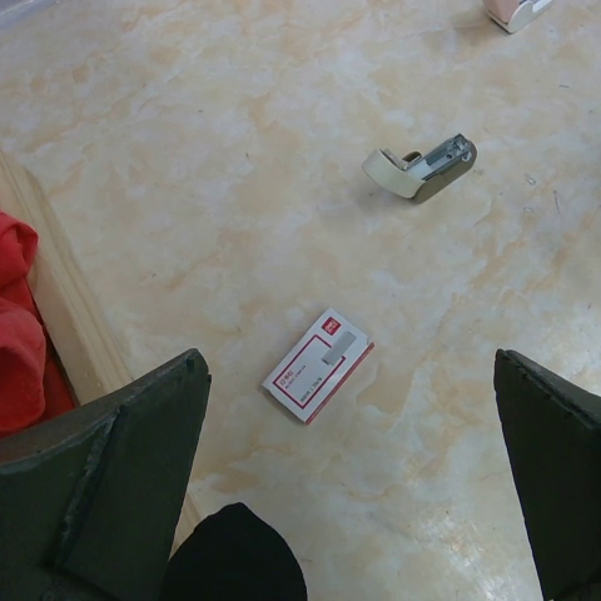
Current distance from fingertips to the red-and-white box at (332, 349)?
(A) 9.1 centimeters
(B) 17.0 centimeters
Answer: B
